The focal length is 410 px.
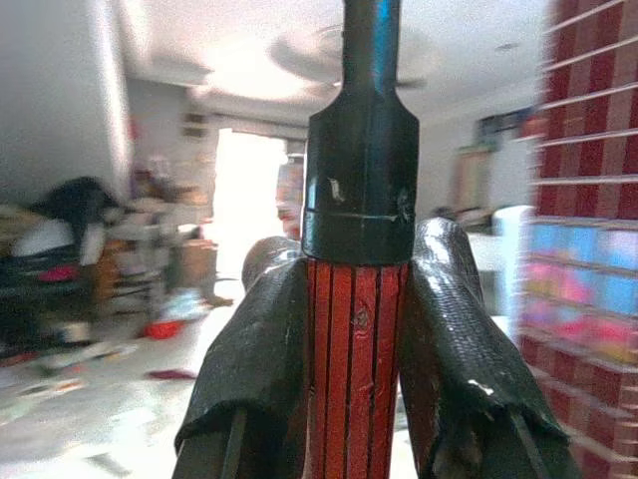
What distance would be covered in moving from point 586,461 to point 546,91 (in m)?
0.460

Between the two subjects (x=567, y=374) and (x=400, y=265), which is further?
(x=567, y=374)

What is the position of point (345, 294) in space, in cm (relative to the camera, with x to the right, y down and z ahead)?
(0.5, 1.1, 7.9)

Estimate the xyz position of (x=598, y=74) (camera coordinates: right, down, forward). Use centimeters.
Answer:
(32.5, -19.1, 47.7)

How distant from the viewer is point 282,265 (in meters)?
0.083

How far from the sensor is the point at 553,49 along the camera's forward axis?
52.5 centimetres

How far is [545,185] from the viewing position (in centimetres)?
54.7

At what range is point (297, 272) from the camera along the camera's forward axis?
8.1 centimetres

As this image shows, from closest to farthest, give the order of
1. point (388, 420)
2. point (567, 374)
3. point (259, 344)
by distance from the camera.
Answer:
point (259, 344), point (388, 420), point (567, 374)

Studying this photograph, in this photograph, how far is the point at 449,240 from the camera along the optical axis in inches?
3.40

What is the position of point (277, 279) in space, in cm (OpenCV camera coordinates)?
(-0.8, 0.8, 7.8)

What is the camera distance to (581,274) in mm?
503

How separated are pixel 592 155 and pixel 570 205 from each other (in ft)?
0.213

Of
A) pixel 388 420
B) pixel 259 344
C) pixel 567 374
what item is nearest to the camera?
pixel 259 344

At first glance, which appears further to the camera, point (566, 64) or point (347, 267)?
point (566, 64)

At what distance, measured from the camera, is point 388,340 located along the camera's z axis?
8.1cm

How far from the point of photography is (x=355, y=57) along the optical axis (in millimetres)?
73

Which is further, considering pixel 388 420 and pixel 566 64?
pixel 566 64

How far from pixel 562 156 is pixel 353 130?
55.2cm

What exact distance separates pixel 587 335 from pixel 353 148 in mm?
544

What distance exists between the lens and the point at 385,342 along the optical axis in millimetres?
81
